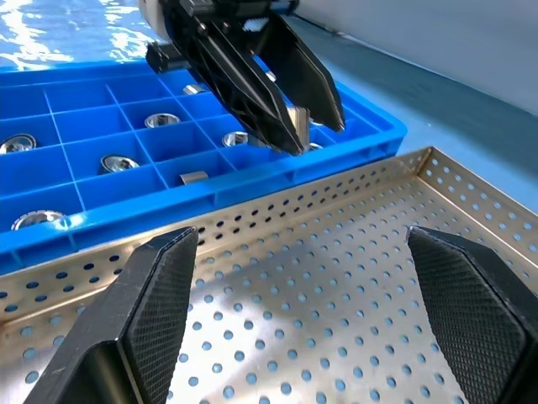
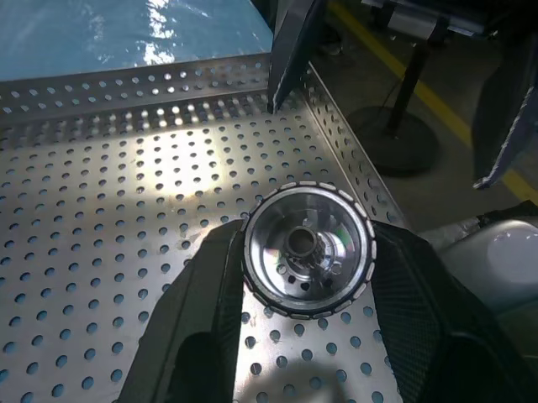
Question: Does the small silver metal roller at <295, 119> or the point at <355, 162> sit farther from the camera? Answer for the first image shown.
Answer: the point at <355, 162>

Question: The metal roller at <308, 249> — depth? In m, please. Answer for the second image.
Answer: about 0.092 m

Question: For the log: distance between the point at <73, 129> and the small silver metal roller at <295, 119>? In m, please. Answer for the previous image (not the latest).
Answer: about 0.234 m

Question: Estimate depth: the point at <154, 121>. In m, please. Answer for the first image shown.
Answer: about 0.328 m

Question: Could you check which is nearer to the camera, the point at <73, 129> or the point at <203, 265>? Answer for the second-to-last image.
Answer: the point at <203, 265>

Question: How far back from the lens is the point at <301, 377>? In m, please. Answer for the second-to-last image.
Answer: about 0.197 m

